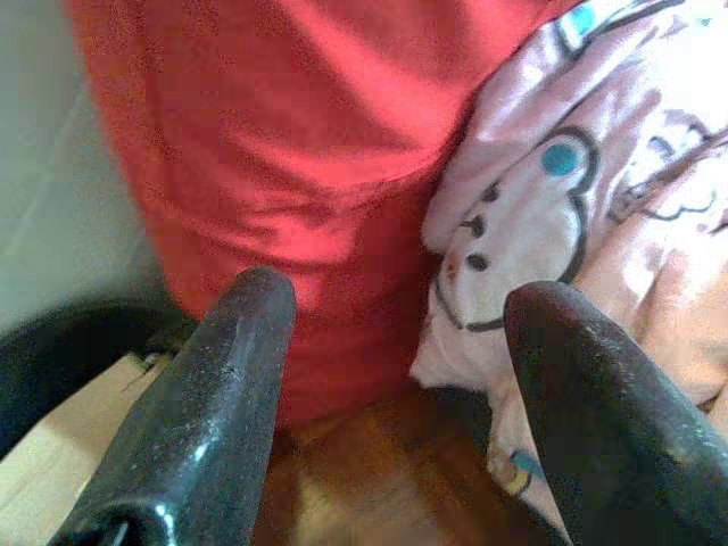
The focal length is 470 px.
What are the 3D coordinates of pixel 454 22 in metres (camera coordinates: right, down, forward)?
(0.049, -0.138, 0.254)

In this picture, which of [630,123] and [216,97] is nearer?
[216,97]

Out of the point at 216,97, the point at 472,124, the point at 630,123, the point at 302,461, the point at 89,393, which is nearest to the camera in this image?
the point at 216,97

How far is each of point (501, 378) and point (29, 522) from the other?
0.487 metres

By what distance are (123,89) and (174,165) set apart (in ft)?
0.177

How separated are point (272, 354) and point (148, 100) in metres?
0.209

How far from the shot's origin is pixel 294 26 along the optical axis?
204 millimetres

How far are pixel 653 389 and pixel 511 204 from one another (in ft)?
1.162

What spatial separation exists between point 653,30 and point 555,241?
0.180 m

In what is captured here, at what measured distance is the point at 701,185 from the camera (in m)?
0.350

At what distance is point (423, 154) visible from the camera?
38.1cm

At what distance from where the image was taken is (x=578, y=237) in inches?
14.65

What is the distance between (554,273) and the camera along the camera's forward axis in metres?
0.384

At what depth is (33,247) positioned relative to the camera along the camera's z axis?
42.2cm

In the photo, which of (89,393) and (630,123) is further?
(89,393)

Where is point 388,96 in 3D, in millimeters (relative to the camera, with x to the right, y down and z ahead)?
(14, -107, 281)

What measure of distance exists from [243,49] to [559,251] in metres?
0.288

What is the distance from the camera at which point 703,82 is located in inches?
14.17

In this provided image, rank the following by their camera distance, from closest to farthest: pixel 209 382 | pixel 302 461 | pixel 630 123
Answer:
pixel 209 382, pixel 630 123, pixel 302 461

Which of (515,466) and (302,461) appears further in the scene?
(302,461)

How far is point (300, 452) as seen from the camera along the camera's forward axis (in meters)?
0.675

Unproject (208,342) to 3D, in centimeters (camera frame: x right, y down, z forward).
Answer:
(-2.4, 1.1, 6.9)

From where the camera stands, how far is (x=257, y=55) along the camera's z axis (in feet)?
0.699
